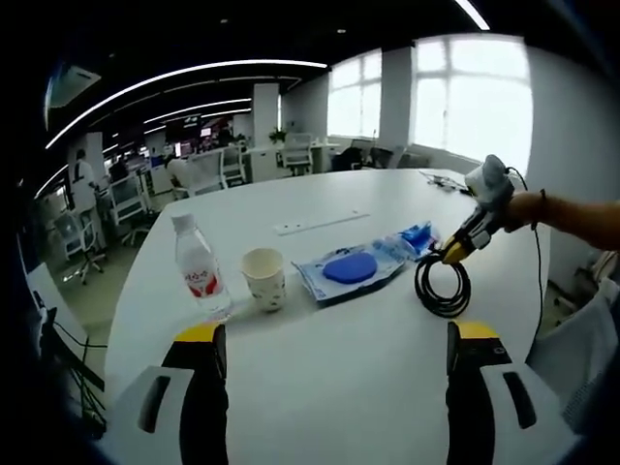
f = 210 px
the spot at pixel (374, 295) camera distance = 33.6cm
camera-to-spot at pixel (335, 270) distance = 37.5cm
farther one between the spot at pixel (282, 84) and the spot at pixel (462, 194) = the spot at pixel (282, 84)
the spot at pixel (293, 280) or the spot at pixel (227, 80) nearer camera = the spot at pixel (293, 280)
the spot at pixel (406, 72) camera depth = 208.8cm
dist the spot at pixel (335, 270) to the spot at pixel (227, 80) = 568.2cm
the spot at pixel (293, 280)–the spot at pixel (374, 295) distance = 14.8cm
